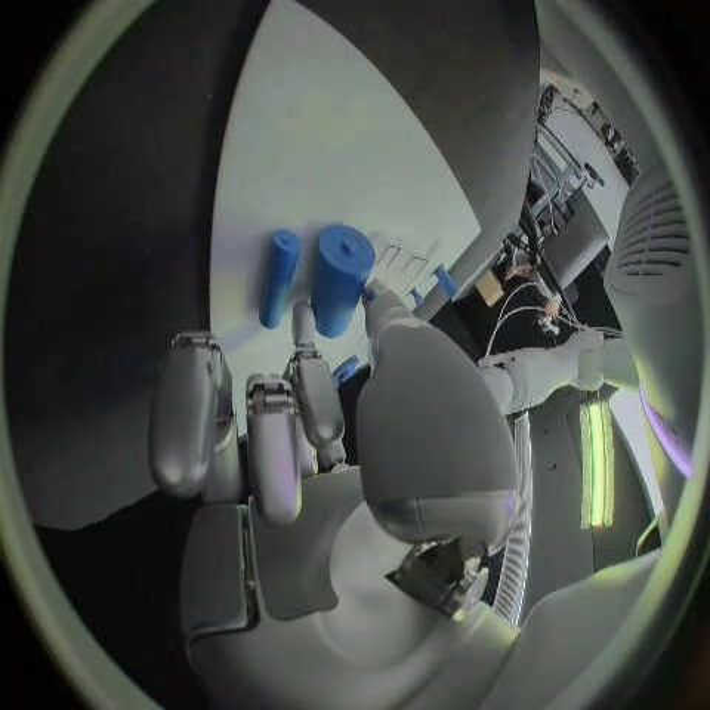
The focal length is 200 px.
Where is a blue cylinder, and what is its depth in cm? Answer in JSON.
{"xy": [346, 258], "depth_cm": 10.0}
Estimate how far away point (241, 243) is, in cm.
7.9
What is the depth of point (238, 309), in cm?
10.9
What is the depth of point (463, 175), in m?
0.136
